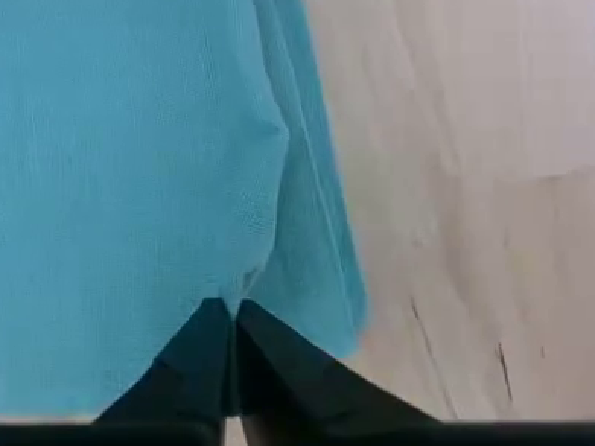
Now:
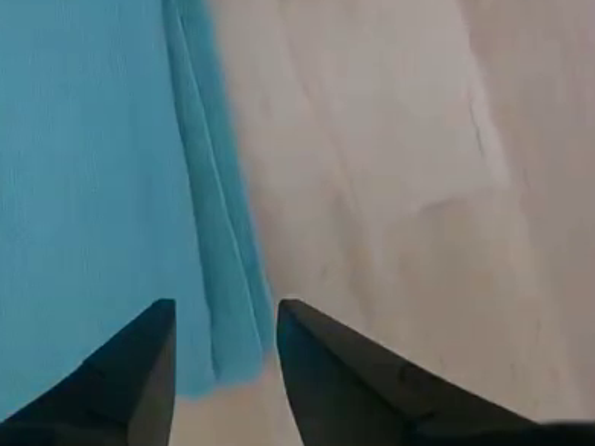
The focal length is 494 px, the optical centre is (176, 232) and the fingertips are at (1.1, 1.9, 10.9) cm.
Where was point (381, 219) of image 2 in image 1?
[489, 188]
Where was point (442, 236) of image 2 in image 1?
[557, 211]
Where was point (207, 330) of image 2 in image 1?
[293, 313]
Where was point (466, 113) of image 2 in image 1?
[593, 75]
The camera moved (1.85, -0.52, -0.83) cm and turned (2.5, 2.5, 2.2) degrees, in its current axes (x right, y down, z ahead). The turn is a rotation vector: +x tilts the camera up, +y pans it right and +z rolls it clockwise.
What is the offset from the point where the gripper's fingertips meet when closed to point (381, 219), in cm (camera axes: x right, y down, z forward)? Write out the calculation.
Same point in image 1: (489, 188)
Lens distortion: small
Corrected for the turn = (489, 188) rotated by (-2.5, -2.5, -2.2) degrees = (457, 199)
Shift in x = 457 - 381 = 76 px
Pixels from centre = 457 - 176 = 281 px
Depth = (focal length * move right - pixels from centre * move ahead) / shift = (494 * 1.85 - 281 * (-0.83)) / 76 = (913.9 - (-233.23)) / 76 = 1147.13 / 76 = 15.1 cm
Right of the camera = (x - centre x) * depth / focal length = (381 - 176) * 15.1 / 494 = 6.3 cm
Down from the camera = (y - centre y) * depth / focal length = (219 - 232) * 15.1 / 494 = -0.4 cm
Offset = (right, down, depth) - fingertips = (6.3, -0.4, 15.1) - (1.1, 1.9, 10.9) = (5.2, -2.3, 4.2) cm
Would the fingertips close on that exact spot? no
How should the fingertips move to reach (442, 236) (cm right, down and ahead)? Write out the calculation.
Same point in image 1: (557, 211)
Lens distortion: small
Corrected for the turn = (557, 211) rotated by (-2.5, -2.5, -2.2) degrees = (523, 219)
Shift in x = 523 - 442 = 81 px
Pixels from centre = 523 - 176 = 347 px
Depth = (focal length * move right - pixels from centre * move ahead) / shift = (494 * 1.85 - 347 * (-0.83)) / 81 = (913.9 - (-288.01)) / 81 = 1201.91 / 81 = 14.8 cm
Right of the camera = (x - centre x) * depth / focal length = (442 - 176) * 14.8 / 494 = 8.0 cm
Down from the camera = (y - centre y) * depth / focal length = (236 - 232) * 14.8 / 494 = 0.1 cm
Offset = (right, down, depth) - fingertips = (8.0, 0.1, 14.8) - (1.1, 1.9, 10.9) = (6.9, -1.8, 3.9) cm
Would the fingertips close on that exact spot? no
